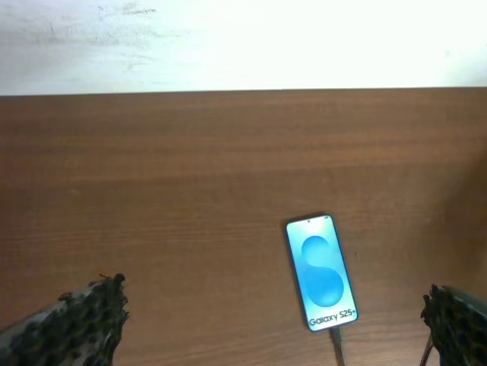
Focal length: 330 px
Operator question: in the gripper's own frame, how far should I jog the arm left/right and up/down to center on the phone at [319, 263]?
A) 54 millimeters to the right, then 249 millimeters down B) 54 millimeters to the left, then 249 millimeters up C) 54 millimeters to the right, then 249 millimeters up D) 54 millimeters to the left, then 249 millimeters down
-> A) 54 millimeters to the right, then 249 millimeters down
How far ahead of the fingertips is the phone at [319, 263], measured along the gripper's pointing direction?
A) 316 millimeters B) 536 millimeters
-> A) 316 millimeters
